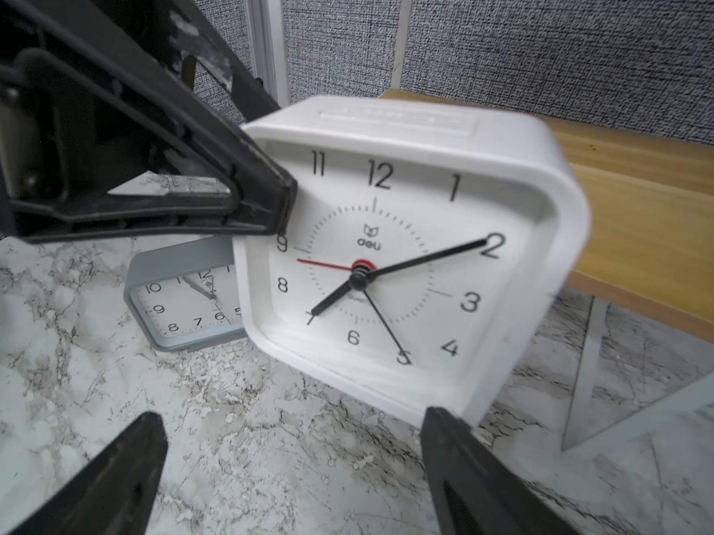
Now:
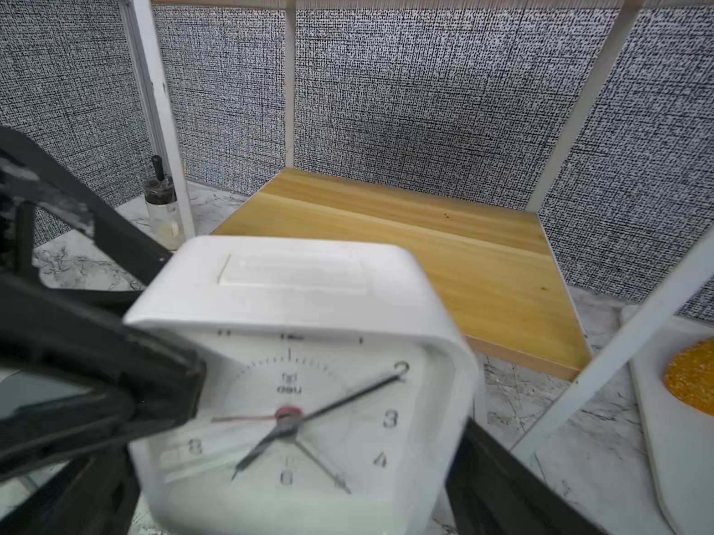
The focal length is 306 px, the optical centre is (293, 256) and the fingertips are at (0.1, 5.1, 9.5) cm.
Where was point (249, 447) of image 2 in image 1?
[325, 294]
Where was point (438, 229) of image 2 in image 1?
[575, 161]
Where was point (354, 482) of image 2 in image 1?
[419, 364]
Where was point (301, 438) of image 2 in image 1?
[373, 295]
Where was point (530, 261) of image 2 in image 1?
out of view
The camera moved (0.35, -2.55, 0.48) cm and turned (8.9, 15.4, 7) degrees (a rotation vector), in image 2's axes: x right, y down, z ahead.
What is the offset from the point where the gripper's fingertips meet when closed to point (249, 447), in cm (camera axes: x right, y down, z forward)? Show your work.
Match in image 1: (325, 294)
Lens distortion: small, but non-square pixels can throw off triangulation
Estimated depth ≈ 8.6 cm
Right of the camera ≈ -1.2 cm
Down from the camera ≈ 5.0 cm
From the fingertips = (right, down, depth) − fingertips = (-1.2, 5.0, 8.6) − (0.1, 5.1, 9.5) = (-1.3, -0.1, -0.9) cm
Between the fingers? yes
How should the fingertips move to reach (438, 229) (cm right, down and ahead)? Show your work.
Match in image 1: (575, 161)
Lens distortion: small, but non-square pixels can throw off triangulation
Estimated depth ≈ 30.2 cm
Right of the camera ≈ 14.3 cm
Down from the camera ≈ -2.5 cm
From the fingertips = (right, down, depth) − fingertips = (14.3, -2.5, 30.2) − (0.1, 5.1, 9.5) = (14.2, -7.6, 20.7) cm
Between the fingers? no
